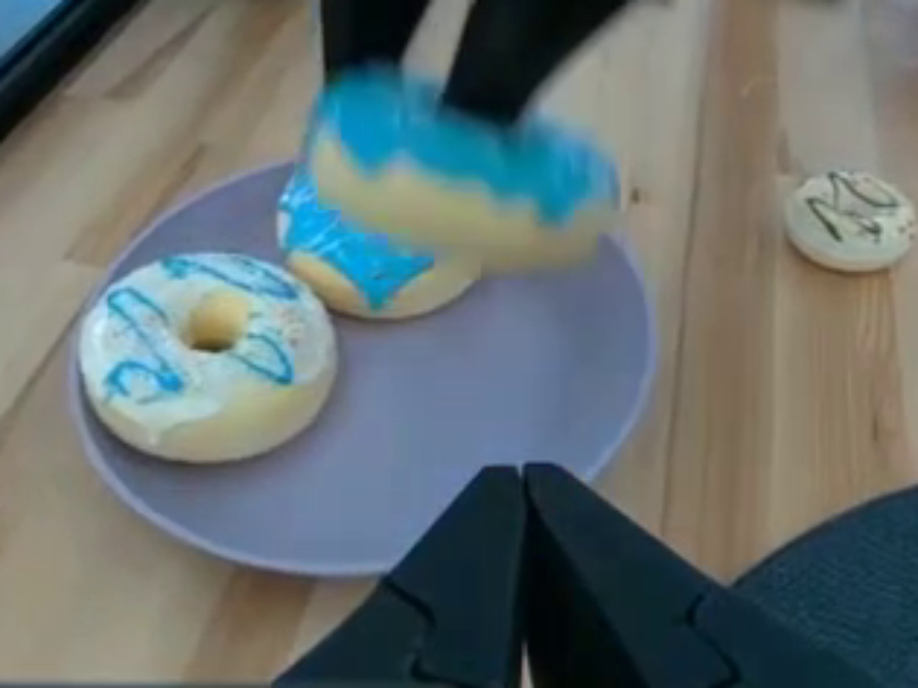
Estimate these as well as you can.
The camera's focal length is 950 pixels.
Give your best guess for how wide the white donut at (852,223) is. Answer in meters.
About 0.048 m
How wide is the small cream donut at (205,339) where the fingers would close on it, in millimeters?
About 81 mm
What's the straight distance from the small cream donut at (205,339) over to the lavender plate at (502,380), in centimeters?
About 10.2 cm
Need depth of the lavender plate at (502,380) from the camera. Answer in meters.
About 0.329 m
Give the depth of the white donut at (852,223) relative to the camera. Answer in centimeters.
About 36.3 cm
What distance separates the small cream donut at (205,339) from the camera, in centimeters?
About 31.3 cm
